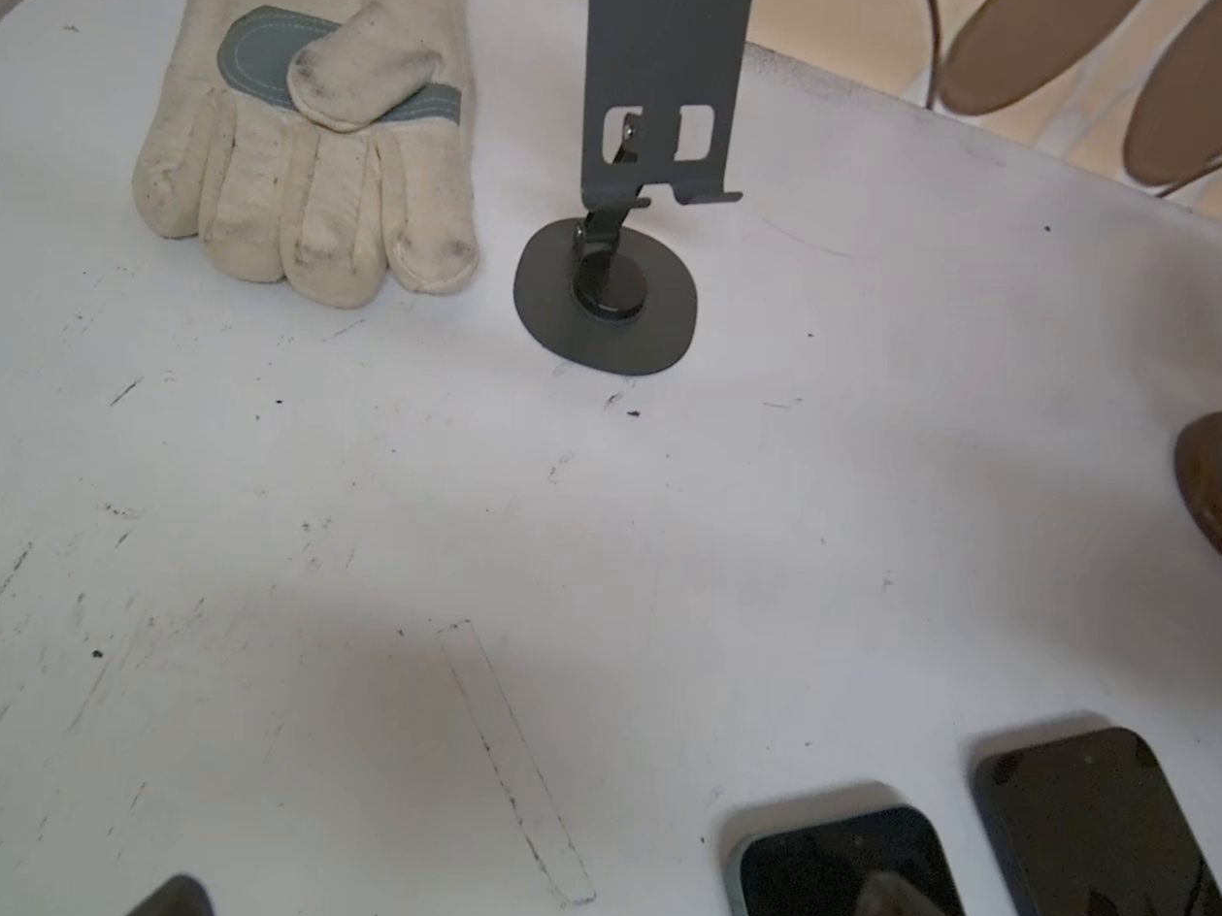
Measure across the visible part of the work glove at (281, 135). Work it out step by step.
Physical size ≈ 13.1 cm
Edge pixels: (148, 135), (467, 135)
Size in pixels = 467 − 148 = 319 px
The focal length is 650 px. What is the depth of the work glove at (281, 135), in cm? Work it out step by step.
Distance = focal length × physical size / size in pixels = 650 × 13.1 / 319 = 26.7 cm
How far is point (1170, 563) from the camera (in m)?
0.28
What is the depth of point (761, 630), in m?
0.24
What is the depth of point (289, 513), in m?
0.22
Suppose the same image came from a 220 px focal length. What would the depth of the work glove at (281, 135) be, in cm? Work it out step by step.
Distance = focal length × physical size / size in pixels = 220 × 13.1 / 319 = 9.0 cm
